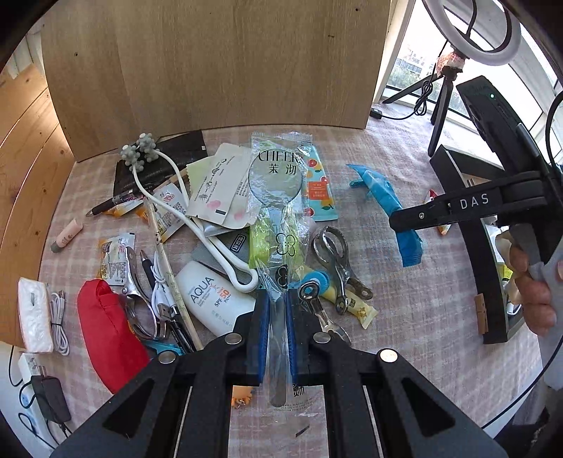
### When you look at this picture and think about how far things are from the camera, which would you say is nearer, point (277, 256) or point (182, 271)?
Point (277, 256).

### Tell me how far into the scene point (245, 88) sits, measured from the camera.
About 9.3 in.

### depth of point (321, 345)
About 2.8 in.

